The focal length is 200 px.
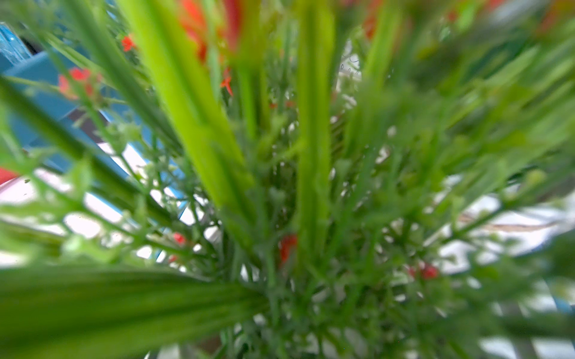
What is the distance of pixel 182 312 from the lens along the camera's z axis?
0.067m

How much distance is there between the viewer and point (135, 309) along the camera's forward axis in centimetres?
6.0

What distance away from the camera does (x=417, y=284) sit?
0.087m

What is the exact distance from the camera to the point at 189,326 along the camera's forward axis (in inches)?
2.65

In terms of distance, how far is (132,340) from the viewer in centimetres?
5.6

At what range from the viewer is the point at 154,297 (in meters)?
0.065

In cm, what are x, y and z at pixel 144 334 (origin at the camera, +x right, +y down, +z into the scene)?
(-4.1, 4.3, 5.8)

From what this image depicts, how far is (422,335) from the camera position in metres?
0.075

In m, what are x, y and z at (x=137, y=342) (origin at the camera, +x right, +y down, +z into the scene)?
(-0.042, 0.044, 0.057)

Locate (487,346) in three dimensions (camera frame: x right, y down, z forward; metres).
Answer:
(0.118, 0.094, 0.118)

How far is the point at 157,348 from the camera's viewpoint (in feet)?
0.201

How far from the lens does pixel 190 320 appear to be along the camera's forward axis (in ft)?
0.224
